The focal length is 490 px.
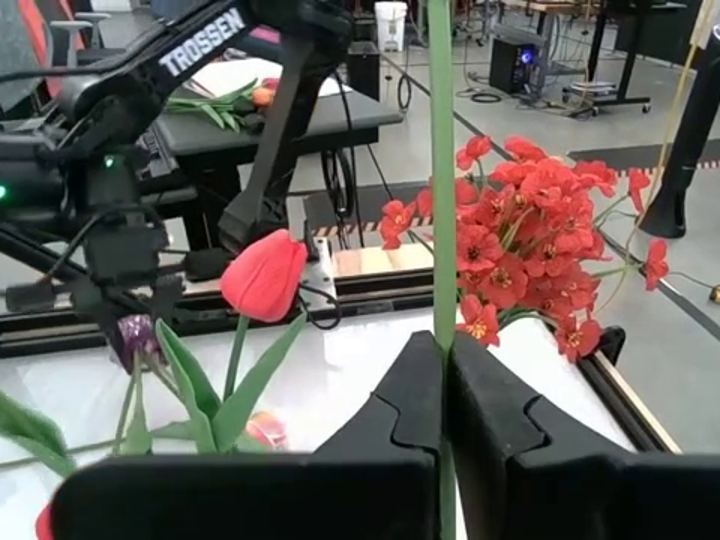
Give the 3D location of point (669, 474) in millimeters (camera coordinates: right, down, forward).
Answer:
(22, 15, 33)

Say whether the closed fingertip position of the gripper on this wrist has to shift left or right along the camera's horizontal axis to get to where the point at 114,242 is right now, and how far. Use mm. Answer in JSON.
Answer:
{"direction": "left", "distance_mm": 228}

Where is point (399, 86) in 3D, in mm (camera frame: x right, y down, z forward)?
(405, -1843, 4841)

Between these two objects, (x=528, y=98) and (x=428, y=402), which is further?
(x=528, y=98)

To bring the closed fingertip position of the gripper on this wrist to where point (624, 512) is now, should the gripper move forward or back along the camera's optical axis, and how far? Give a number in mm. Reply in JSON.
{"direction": "back", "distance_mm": 73}

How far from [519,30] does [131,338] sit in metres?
5.479

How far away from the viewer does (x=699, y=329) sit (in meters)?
1.907

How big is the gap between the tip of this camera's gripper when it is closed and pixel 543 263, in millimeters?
225

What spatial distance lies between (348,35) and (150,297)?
0.346 metres

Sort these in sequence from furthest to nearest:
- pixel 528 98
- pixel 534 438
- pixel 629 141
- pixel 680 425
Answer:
pixel 528 98 > pixel 629 141 > pixel 680 425 > pixel 534 438

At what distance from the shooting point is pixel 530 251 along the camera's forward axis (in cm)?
31.1

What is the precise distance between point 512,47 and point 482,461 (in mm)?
5461

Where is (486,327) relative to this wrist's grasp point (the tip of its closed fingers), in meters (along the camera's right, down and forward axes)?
(0.056, 0.015, 0.171)

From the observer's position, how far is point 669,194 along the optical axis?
8.034ft

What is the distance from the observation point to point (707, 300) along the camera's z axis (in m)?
2.061

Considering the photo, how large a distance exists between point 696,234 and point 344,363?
8.891ft

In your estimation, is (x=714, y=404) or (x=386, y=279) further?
(x=714, y=404)

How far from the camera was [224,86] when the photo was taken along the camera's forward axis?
1049mm

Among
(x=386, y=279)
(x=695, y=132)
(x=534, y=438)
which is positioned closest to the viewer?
(x=534, y=438)

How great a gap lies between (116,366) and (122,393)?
5.0 centimetres

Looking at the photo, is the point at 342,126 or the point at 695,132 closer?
the point at 342,126

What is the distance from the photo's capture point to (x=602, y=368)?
566 millimetres

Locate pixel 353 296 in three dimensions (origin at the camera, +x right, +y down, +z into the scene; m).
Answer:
(-0.008, 0.038, 0.703)

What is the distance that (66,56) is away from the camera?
375.3 centimetres

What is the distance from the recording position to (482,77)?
5279 millimetres

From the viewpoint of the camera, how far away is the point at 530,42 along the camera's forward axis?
185.06 inches

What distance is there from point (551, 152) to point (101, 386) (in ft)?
11.813
